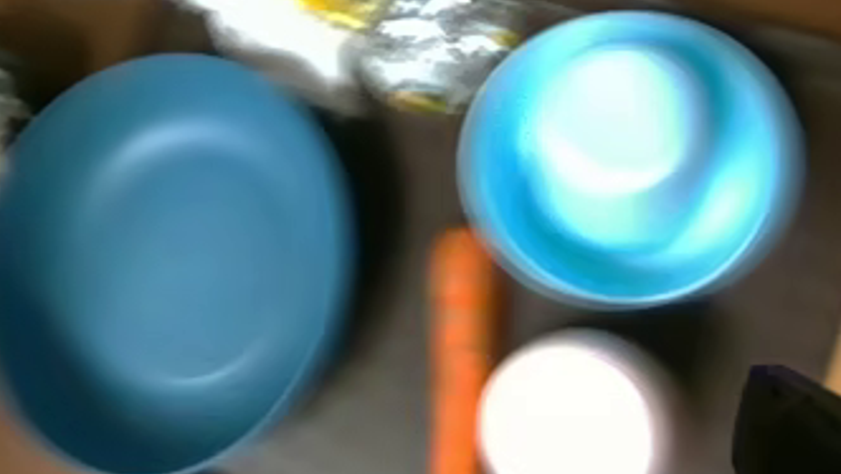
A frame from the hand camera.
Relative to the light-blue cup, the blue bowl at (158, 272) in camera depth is farther.
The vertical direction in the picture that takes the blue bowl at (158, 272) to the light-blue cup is up.
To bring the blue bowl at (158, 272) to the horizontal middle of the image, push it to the right.
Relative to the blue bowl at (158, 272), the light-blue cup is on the right in the image.
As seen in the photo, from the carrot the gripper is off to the left.
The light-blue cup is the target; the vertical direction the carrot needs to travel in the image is up.
